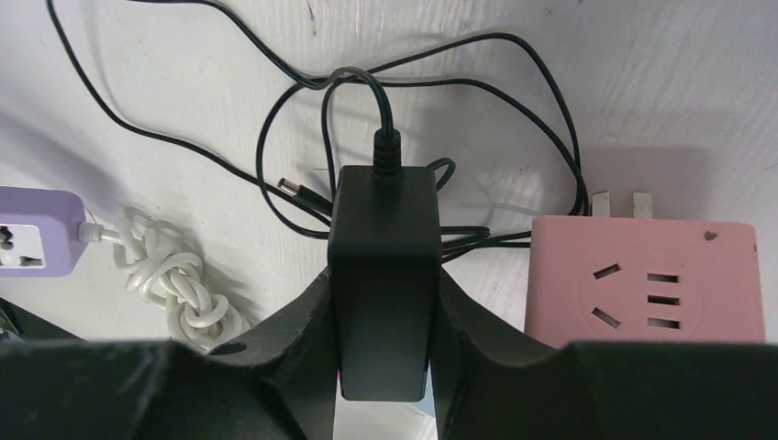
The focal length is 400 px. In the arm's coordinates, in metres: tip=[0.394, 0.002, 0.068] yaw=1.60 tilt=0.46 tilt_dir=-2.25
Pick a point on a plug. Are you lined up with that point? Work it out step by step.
Plug: pixel (383, 275)
Spot straight below the gripper: (384, 267)
Gap right in the image ≈ 0.011 m
Gap up in the image ≈ 0.023 m, after correcting for the viewing angle (in raw pixels, the point is below the landing spot)
Image right, in the arm's axes = (cos(yaw), sin(yaw)) = (cos(1.60), sin(1.60)) = (-0.029, 1.000)
Image up, in the arm's axes = (-sin(yaw), cos(yaw)) = (-1.000, -0.029)
Move = gap right × image right + gap up × image up = 0.011 × (-0.029, 1.000) + 0.023 × (-1.000, -0.029) = (-0.023, 0.010) m
Goal = tip + move = (0.394, 0.002) + (-0.023, 0.010) = (0.371, 0.012) m
Length of the move = √((-0.023)² + 0.010²) = 0.025 m
Lined up (within 0.02 m)? 0.025 ≥ 0.02, so no
